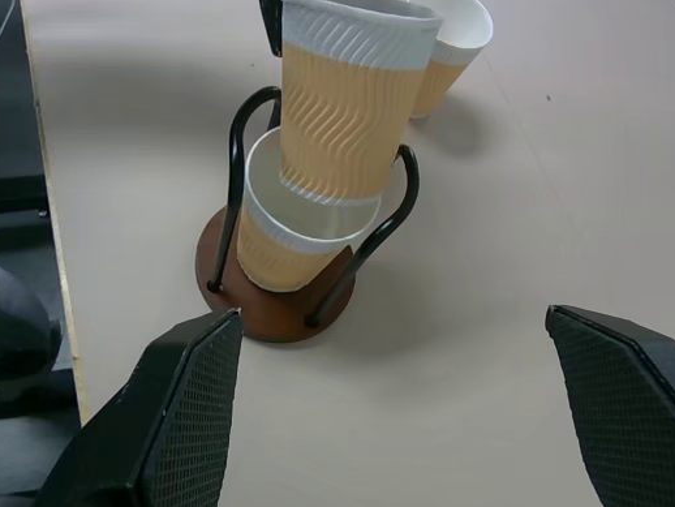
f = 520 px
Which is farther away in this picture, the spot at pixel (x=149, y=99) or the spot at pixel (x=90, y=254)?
the spot at pixel (x=149, y=99)
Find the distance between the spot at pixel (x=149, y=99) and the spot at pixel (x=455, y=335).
approximately 27.9cm
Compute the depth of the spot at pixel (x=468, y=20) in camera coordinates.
approximately 41.2cm
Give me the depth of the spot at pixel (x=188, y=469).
approximately 7.0cm
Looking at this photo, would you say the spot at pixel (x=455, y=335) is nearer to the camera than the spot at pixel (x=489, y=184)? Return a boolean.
true
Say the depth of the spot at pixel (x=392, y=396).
approximately 33.0cm
